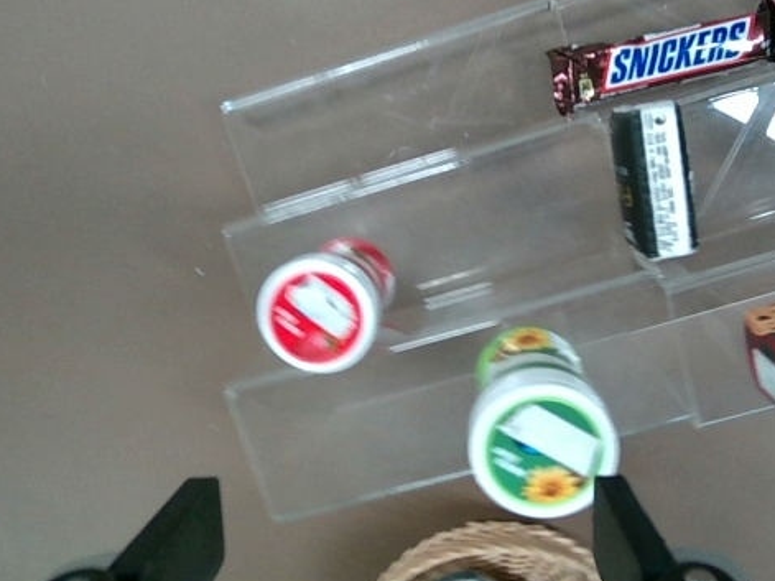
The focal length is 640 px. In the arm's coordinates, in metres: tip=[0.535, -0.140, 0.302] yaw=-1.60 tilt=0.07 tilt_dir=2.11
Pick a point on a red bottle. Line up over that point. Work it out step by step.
Red bottle: at (316, 310)
Going straight down, the gripper lands at: (462, 267)
Gap right in the picture ≈ -0.061 m
Gap up in the picture ≈ 0.009 m, ignoring height (the point only appears below the landing spot because of the viewpoint)
Picture right, in the arm's axes = (cos(yaw), sin(yaw)) = (cos(-1.60), sin(-1.60)) = (-0.029, -1.000)
Picture up, in the arm's axes = (-sin(yaw), cos(yaw)) = (1.000, -0.029)
Move = gap right * picture right + gap up * picture up = -0.061 * (-0.029, -1.000) + 0.009 * (1.000, -0.029) = (0.011, 0.061) m
New position = tip + move = (0.535, -0.140) + (0.011, 0.061) = (0.546, -0.079) m
Distance to move = sqrt(0.011^2 + 0.061^2) = 0.062 m
Already lined up (within 0.02 m)? 0.062 >= 0.02, so no
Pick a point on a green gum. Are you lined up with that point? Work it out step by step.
Green gum: at (542, 436)
Going straight down, the gripper lands at: (462, 267)
Gap right in the picture ≈ 0.038 m
Gap up in the picture ≈ -0.024 m
Picture right, in the arm's axes = (cos(yaw), sin(yaw)) = (cos(-1.60), sin(-1.60)) = (-0.029, -1.000)
Picture up, in the arm's axes = (-sin(yaw), cos(yaw)) = (1.000, -0.029)
Move = gap right * picture right + gap up * picture up = 0.038 * (-0.029, -1.000) + (-0.024) * (1.000, -0.029) = (-0.025, -0.037) m
New position = tip + move = (0.535, -0.140) + (-0.025, -0.037) = (0.510, -0.177) m
Distance to move = sqrt((-0.025)^2 + (-0.037)^2) = 0.045 m
Lined up (within 0.02 m)? 0.045 >= 0.02, so no
